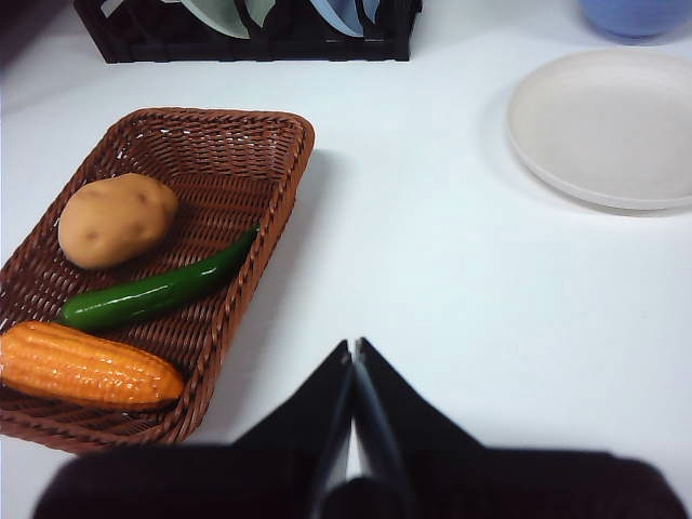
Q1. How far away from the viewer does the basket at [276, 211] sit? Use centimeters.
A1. 35 cm

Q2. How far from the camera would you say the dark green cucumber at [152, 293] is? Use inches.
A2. 13 in

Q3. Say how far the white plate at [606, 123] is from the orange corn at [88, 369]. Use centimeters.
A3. 45 cm

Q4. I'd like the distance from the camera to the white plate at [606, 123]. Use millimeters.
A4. 437 mm

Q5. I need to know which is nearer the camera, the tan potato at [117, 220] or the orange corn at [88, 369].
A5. The orange corn

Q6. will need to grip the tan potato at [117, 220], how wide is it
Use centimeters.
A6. 6 cm

